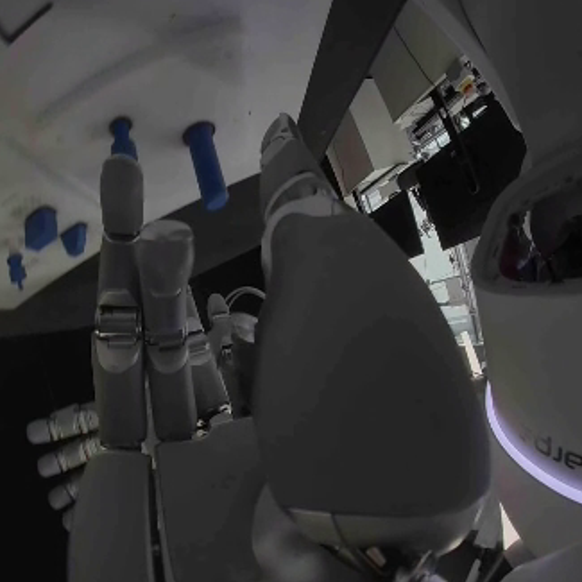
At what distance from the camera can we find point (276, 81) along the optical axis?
13.3 centimetres

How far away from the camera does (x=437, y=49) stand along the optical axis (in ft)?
1.931

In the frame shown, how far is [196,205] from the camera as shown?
24.5 cm

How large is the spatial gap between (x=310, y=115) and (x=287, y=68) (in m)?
0.071

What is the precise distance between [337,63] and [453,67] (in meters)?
0.830

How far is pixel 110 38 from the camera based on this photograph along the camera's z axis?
57 mm

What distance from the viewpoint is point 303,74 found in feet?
0.452

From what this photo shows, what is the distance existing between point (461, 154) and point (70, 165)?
3.650ft

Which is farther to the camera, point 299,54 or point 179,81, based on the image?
point 299,54

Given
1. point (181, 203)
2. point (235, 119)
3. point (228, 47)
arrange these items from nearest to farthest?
1. point (228, 47)
2. point (235, 119)
3. point (181, 203)

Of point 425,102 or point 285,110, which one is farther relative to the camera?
point 425,102

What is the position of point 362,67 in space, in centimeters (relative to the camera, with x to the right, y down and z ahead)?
(6.0, -14.2, 15.6)

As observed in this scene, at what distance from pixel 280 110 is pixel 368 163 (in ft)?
4.411

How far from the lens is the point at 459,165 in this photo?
0.784 m

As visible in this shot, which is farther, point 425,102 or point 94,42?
point 425,102

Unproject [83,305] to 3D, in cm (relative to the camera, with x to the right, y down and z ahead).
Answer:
(-36.3, 2.6, 32.7)

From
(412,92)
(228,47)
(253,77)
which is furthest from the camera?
(412,92)

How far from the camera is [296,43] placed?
110 mm

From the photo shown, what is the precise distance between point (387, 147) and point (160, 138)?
5.177ft

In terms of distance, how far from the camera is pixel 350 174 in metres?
1.410

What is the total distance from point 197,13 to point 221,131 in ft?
0.260

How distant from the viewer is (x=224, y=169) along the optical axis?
7.99 inches

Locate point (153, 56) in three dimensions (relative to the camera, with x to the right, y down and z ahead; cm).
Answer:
(-5.9, -8.1, 7.4)
